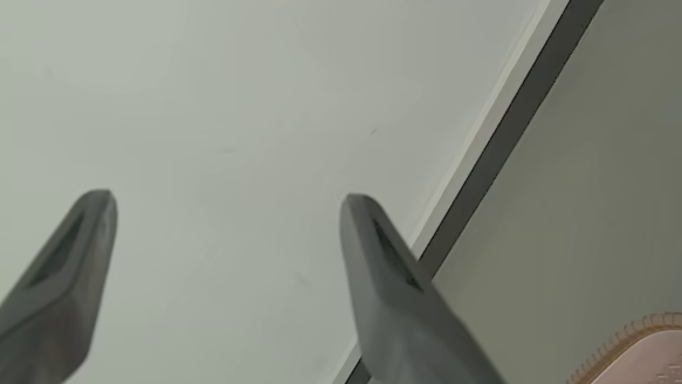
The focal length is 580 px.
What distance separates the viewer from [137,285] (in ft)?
2.73

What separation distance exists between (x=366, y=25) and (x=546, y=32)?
0.21 m

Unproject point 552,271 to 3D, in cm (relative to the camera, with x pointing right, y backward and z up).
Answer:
(24.4, -72.7, -9.2)

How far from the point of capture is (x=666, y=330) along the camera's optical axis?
42.6 cm

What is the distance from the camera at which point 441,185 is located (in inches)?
32.87

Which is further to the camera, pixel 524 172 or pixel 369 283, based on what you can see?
pixel 524 172

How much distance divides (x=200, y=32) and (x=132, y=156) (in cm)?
19.0

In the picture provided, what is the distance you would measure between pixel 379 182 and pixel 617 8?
0.34m

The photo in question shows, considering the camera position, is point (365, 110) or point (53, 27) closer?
point (53, 27)

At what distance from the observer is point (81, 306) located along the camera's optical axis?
3.22 inches

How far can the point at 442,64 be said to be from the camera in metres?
0.72

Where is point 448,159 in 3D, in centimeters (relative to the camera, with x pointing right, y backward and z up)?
(14.1, -81.1, 4.5)

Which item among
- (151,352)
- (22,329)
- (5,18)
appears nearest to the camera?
(22,329)

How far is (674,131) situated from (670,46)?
9.1cm

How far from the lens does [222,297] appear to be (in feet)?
2.88

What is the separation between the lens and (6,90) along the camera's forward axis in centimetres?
61.7

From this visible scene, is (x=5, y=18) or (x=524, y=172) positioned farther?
(x=524, y=172)

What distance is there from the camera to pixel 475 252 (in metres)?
0.86

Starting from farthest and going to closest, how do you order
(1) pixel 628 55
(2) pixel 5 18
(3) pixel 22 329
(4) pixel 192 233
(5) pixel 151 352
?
(5) pixel 151 352, (4) pixel 192 233, (1) pixel 628 55, (2) pixel 5 18, (3) pixel 22 329

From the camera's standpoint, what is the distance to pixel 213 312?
893 mm

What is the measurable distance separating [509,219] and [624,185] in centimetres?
17.4

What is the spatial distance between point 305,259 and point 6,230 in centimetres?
43.3

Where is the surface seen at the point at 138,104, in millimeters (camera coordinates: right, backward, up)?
(-246, -664, 107)
